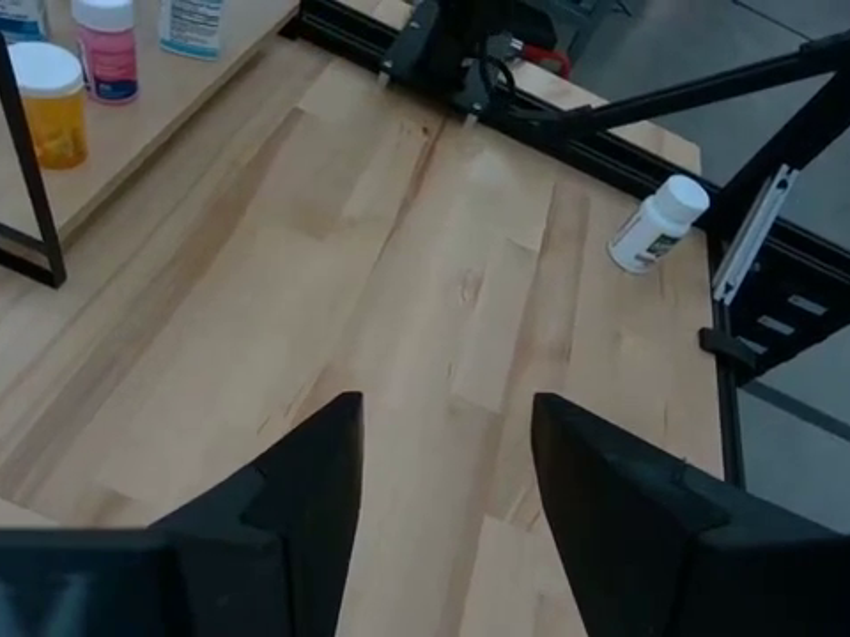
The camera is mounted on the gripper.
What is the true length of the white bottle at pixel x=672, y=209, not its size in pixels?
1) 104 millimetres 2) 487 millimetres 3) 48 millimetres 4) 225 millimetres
1)
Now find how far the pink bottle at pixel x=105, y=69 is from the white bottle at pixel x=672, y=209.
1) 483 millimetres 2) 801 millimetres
1)
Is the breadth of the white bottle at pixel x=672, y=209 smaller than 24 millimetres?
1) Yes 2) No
2)
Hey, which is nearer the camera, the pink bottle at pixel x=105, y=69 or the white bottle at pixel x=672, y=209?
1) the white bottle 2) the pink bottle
2)
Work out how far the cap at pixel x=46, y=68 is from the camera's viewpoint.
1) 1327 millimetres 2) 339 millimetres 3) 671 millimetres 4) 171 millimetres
2)
